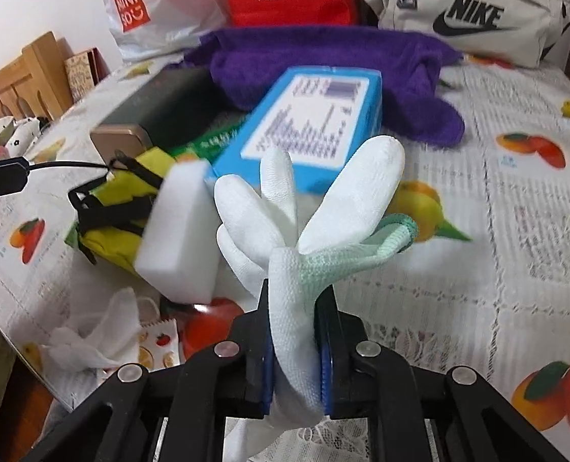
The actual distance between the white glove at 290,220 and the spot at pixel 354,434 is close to 11.9 cm.
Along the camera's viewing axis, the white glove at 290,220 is 11.4 cm out.
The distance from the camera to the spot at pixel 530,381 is 12.7 cm.
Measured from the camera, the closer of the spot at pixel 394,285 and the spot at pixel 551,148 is the spot at pixel 394,285.
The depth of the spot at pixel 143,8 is 41.4 cm.
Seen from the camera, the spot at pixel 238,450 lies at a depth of 10.3 cm.
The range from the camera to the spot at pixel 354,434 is 13.7 cm.
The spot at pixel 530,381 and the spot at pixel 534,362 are 1.2 cm apart.
